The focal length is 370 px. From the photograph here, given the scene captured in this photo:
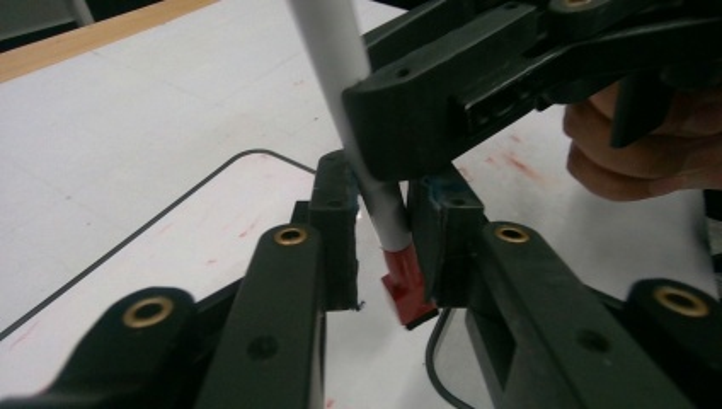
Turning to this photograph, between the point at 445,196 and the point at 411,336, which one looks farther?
the point at 411,336

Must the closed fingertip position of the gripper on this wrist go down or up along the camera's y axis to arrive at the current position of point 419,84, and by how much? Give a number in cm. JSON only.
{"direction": "up", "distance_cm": 1.7}

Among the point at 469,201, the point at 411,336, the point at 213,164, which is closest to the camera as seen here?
the point at 469,201

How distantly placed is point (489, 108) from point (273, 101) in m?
0.251

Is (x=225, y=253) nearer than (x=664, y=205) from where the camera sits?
Yes

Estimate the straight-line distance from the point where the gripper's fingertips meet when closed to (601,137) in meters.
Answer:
0.090

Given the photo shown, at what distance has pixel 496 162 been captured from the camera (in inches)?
10.34

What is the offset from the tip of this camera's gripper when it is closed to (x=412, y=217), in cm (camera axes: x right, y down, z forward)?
(0.7, 0.7, -2.3)

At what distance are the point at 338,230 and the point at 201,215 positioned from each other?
16.3cm

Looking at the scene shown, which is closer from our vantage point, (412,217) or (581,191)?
(412,217)

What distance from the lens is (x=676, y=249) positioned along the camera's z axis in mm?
220

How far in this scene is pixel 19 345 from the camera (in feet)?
0.503

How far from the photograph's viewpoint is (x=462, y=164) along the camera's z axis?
0.848 feet

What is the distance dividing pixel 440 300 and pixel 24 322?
0.187 meters

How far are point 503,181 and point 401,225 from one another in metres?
0.185

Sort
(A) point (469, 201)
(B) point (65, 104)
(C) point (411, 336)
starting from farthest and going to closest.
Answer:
(B) point (65, 104) → (C) point (411, 336) → (A) point (469, 201)

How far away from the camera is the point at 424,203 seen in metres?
0.076

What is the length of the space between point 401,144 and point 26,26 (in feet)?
5.636

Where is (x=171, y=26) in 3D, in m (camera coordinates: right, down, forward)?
(-0.196, -0.184, 0.379)

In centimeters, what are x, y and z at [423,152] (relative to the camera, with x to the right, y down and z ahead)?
(1.3, -1.1, 7.5)

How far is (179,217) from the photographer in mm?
205

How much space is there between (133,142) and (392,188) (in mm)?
237

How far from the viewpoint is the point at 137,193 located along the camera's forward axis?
0.219 metres

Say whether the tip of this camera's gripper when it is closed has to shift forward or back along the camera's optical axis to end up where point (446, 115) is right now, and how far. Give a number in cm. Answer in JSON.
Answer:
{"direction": "back", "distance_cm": 3.4}

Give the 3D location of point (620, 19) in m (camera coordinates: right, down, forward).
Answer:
(0.049, -0.035, 0.070)

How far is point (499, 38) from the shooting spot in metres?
0.070

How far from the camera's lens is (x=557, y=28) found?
7.3 cm
